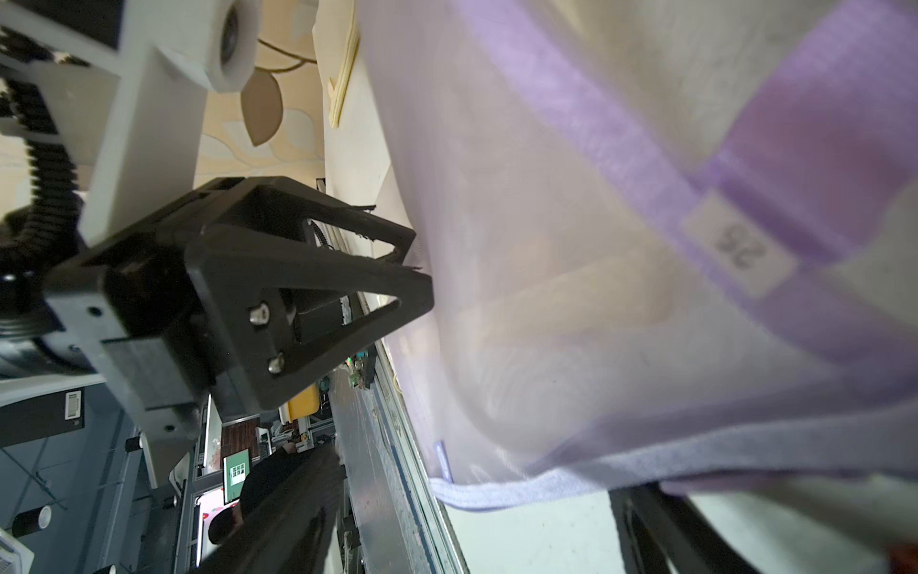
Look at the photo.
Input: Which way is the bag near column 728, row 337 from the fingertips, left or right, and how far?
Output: right by 2 in
